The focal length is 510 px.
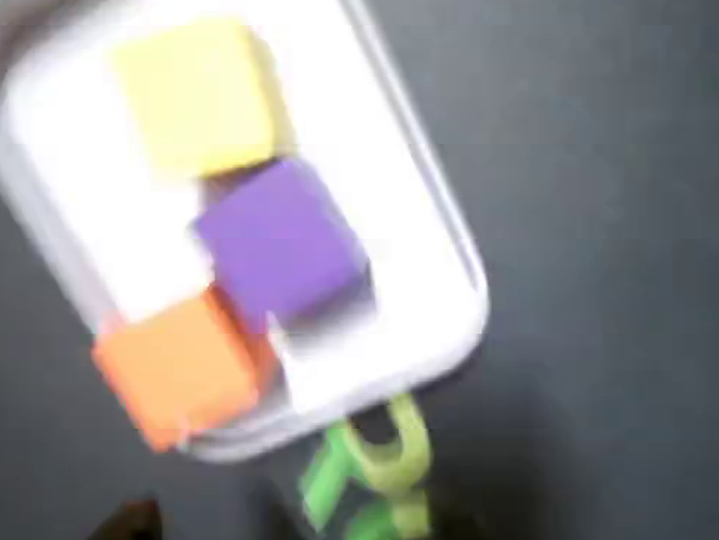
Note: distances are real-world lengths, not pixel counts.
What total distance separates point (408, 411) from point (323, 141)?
0.086m

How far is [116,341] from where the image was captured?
0.431 feet

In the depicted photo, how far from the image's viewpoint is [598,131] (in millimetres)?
145

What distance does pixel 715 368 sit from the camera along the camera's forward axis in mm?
152

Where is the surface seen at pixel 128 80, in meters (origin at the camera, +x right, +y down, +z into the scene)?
(-0.056, -0.046, 0.127)

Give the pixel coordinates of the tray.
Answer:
(464, 300)

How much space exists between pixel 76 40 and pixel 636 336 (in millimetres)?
186

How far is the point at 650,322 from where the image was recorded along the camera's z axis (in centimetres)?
15.1

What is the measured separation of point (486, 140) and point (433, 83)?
2.1 centimetres

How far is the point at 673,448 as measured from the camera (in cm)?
15.7

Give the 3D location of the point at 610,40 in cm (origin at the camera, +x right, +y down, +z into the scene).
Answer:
(6.7, -6.1, 14.1)

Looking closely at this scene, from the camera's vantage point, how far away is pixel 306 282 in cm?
12.6

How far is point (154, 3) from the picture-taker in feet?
0.496

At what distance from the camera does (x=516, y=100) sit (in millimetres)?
144
